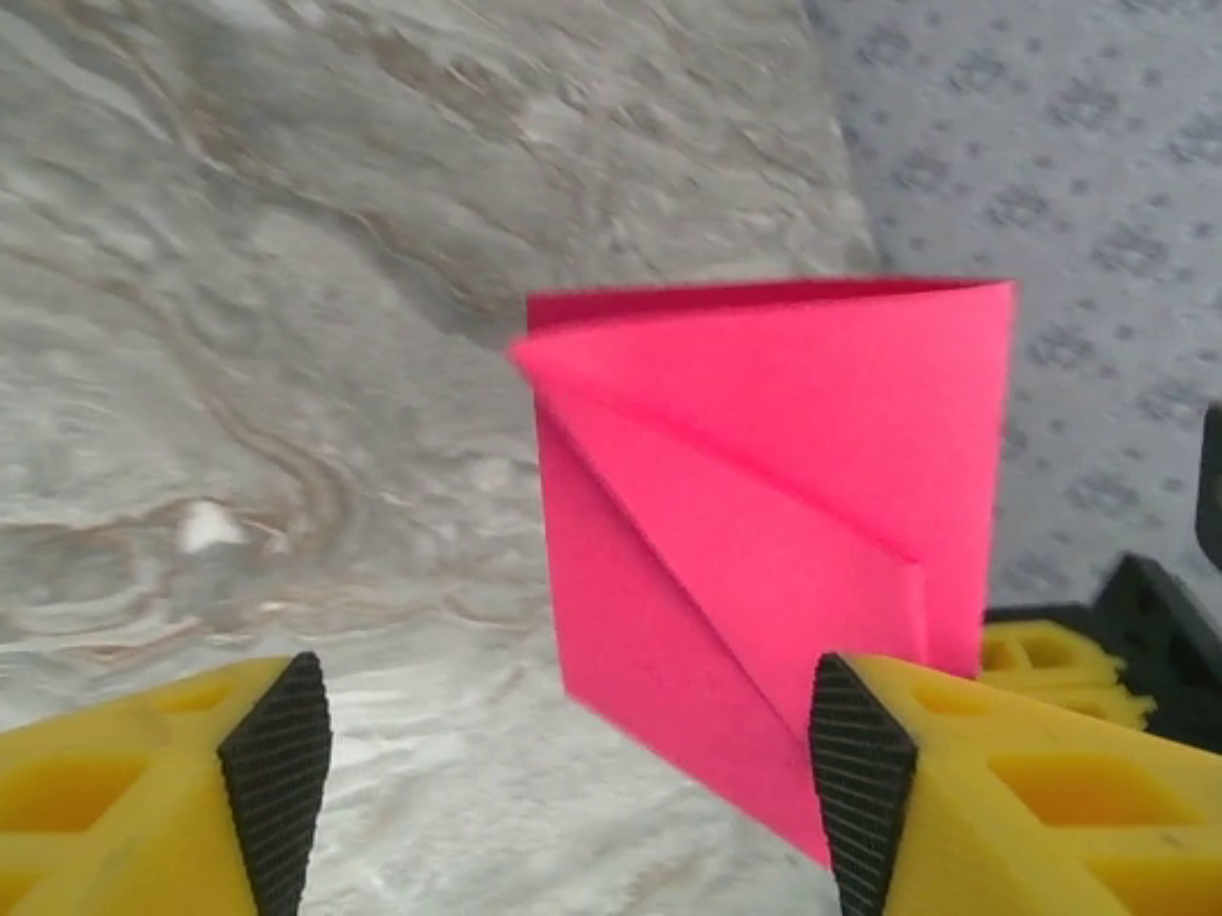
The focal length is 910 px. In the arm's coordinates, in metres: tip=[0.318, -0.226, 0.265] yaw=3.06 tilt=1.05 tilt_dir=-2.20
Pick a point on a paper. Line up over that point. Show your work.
Paper: at (772, 454)
Going straight down, the gripper lands at: (6, 718)
Gap right in the image ≈ 0.079 m
Gap up in the image ≈ 0.049 m
Image right, in the arm's axes = (cos(yaw), sin(yaw)) = (cos(3.06), sin(3.06)) = (-0.997, 0.082)
Image up, in the arm's axes = (-sin(yaw), cos(yaw)) = (-0.082, -0.997)
Move = gap right · image right + gap up · image up = 0.079 · (-0.997, 0.082) + 0.049 · (-0.082, -0.997) = (-0.083, -0.042) m
New position = tip + move = (0.318, -0.226) + (-0.083, -0.042) = (0.235, -0.268) m
Distance to move = √((-0.083)² + (-0.042)²) = 0.093 m
Lined up already (within 0.02 m)? 0.093 ≥ 0.02, so no
